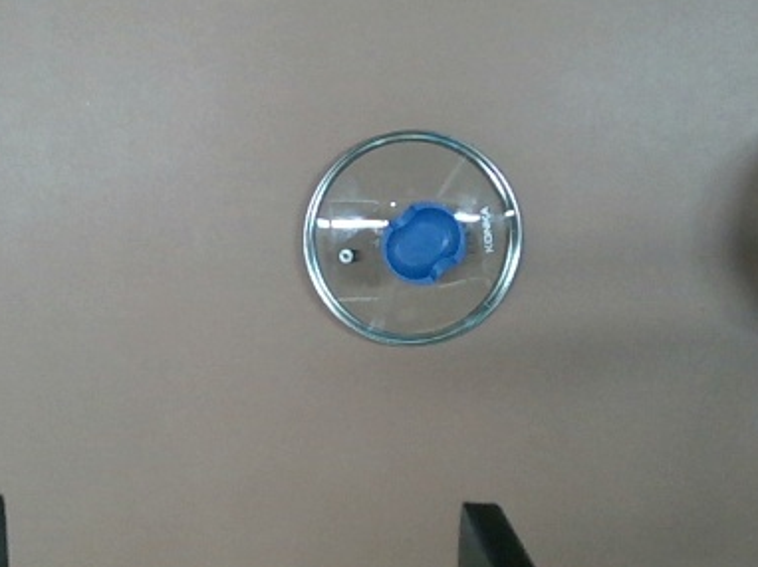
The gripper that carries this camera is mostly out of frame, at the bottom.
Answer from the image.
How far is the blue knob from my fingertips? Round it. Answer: The blue knob is 41 cm away.
